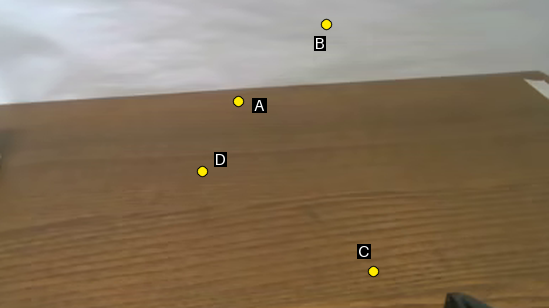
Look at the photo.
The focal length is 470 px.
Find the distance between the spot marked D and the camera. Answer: about 45.8 centimeters
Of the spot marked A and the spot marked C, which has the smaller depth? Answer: the spot marked C
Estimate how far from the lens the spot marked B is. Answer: about 62.2 centimeters
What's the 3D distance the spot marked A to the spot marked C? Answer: about 31.9 centimeters
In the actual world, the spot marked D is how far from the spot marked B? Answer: about 28.1 centimeters
